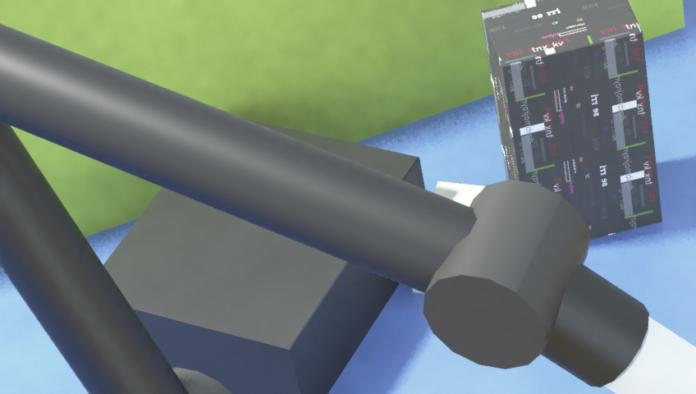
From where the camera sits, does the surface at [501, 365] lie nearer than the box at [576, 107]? yes
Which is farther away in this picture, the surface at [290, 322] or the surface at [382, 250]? The more distant is the surface at [290, 322].
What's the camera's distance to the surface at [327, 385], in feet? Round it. I'd estimate 6 feet.
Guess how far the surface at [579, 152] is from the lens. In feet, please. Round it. 6 feet.
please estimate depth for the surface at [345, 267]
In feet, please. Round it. Close to 6 feet.
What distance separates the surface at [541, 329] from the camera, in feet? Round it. Close to 4 feet.
